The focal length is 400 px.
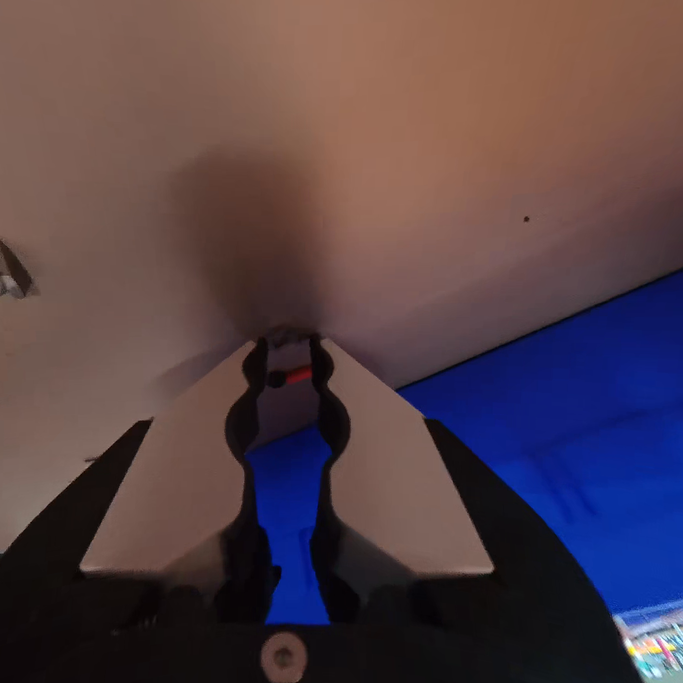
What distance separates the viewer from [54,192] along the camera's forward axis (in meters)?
0.098

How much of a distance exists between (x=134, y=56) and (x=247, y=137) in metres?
0.028

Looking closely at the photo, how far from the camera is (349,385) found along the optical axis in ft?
0.349

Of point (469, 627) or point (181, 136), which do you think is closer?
point (469, 627)

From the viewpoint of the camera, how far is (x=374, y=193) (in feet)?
0.405

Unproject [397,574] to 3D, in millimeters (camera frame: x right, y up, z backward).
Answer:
(9, -37, -63)

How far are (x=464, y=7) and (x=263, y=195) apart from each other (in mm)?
59

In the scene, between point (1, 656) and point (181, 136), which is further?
point (181, 136)

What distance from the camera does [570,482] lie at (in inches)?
5.61

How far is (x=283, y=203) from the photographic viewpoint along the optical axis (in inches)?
4.62

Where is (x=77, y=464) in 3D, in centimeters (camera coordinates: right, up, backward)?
(-13.2, -6.1, -18.0)

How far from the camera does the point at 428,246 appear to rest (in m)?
0.142

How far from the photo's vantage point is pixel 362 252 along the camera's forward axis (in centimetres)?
13.6

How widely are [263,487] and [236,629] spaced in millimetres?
147

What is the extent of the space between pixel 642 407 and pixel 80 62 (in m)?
0.188

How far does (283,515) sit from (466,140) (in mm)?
153

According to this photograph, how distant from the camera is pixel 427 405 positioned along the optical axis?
184 millimetres

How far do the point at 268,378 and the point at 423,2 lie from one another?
12.2 cm

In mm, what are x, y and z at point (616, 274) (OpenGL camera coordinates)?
(104, 24, -175)

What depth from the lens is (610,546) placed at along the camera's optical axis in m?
0.126
